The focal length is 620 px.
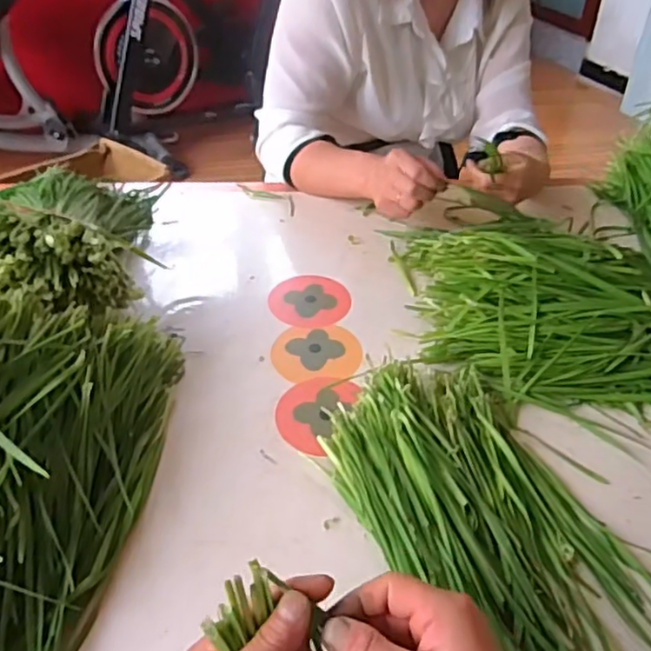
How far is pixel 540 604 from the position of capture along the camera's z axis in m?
0.429

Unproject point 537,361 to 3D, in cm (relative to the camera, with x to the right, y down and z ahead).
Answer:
(21.3, 3.6, 60.3)

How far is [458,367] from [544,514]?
0.593 feet

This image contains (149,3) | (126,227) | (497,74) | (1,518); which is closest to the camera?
(1,518)

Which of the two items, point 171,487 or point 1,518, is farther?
point 171,487

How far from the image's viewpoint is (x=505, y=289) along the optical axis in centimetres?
63.8

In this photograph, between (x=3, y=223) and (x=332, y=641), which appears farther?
(x=3, y=223)

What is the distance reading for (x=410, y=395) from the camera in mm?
553

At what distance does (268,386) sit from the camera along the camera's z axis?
2.021 ft

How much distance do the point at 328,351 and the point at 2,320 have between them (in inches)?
11.65

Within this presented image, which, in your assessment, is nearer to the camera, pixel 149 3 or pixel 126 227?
pixel 126 227

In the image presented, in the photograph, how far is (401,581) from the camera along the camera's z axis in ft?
1.051

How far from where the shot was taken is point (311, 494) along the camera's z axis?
1.696 feet

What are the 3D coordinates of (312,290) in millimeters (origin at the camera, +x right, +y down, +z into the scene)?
(-14, -40, 737)

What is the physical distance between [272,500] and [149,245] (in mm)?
427

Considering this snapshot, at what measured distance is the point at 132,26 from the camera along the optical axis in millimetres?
2305

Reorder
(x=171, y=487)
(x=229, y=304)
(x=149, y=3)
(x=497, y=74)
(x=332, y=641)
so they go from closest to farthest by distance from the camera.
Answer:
(x=332, y=641) < (x=171, y=487) < (x=229, y=304) < (x=497, y=74) < (x=149, y=3)

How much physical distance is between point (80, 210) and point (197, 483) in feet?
1.248

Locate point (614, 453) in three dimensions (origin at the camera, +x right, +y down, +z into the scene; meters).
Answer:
(0.267, 0.118, 0.545)

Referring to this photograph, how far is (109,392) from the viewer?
1.807ft

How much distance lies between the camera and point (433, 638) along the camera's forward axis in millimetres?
299

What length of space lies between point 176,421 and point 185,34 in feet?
7.460

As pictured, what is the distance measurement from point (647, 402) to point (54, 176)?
0.704m
